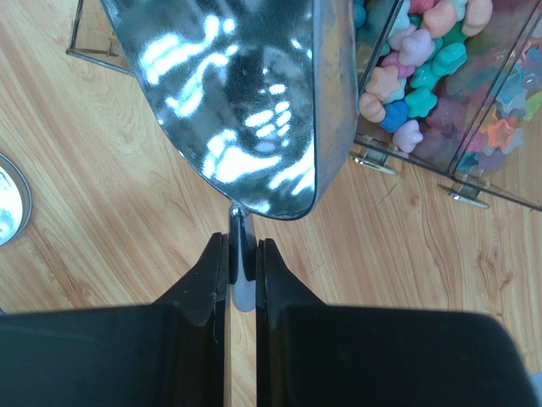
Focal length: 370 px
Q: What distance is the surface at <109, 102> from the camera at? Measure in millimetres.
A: 256 millimeters.
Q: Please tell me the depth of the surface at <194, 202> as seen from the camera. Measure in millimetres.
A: It's 294 millimeters away.
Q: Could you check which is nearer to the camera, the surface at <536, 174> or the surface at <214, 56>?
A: Should be the surface at <214, 56>.
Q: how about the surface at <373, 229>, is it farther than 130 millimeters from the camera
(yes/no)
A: Yes
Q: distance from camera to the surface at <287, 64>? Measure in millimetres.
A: Roughly 86 millimeters from the viewpoint.
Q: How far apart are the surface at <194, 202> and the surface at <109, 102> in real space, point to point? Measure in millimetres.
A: My estimate is 98 millimeters.
